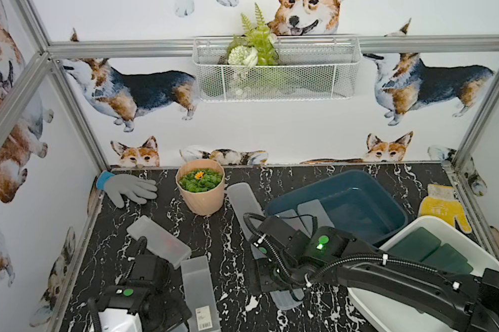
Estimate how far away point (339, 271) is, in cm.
53.5
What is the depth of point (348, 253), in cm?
54.8
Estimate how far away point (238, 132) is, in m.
1.196
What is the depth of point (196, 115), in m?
1.145
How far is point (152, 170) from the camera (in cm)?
125.4
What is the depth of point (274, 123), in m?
1.162
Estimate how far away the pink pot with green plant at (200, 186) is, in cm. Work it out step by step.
Edges: (200, 159), (200, 214)
Real span ≈ 16.3 cm
Span in pixels = 214 − 159 = 55 px
Focal length ≈ 370 px
Distance from the camera = focal length × real span ÷ span in pixels = 370 × 16.3 ÷ 55 = 109.7 cm
